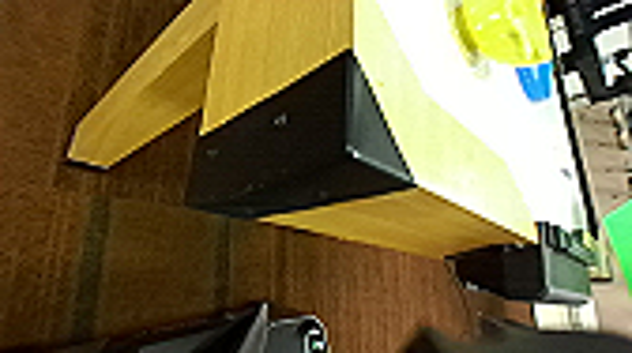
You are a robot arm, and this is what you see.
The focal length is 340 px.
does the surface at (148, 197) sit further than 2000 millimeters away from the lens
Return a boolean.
false
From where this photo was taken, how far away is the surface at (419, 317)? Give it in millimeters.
The camera sees the surface at (419, 317) at a depth of 1621 millimeters.
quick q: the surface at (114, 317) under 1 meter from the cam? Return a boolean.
true
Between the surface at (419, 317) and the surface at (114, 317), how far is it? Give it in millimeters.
Straight-line distance, the surface at (114, 317) to the surface at (419, 317): 1326 millimeters.
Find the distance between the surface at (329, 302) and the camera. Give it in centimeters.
From the lens, the surface at (329, 302) is about 122.0 centimeters away.
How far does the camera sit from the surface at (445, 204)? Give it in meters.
The distance from the camera to the surface at (445, 204) is 0.200 meters.
